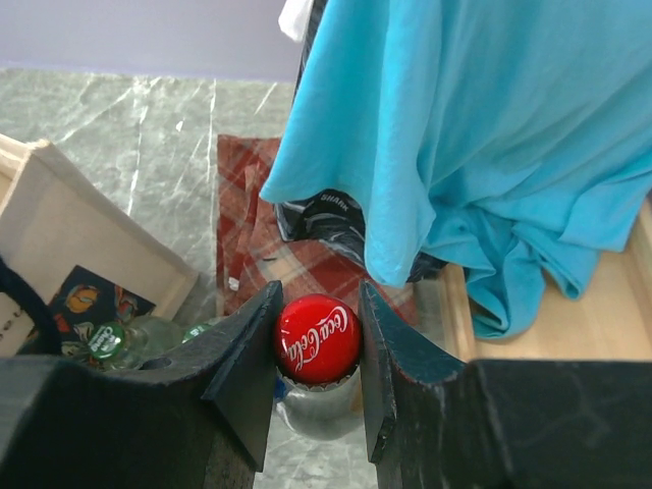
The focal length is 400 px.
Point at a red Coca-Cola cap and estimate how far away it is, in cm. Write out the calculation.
Pixel: (318, 335)
Edges: (274, 339), (361, 339)
Size in pixels = 361 - 274 = 87 px
Actual size: about 2.0 cm
Depth = focal length * actual size / size in pixels = 400 * 2.0 / 87 = 9.2 cm
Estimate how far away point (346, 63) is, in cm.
17.5
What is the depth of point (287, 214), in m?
0.348
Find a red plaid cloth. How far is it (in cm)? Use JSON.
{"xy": [255, 257], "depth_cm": 44.1}
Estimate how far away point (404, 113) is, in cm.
18.7
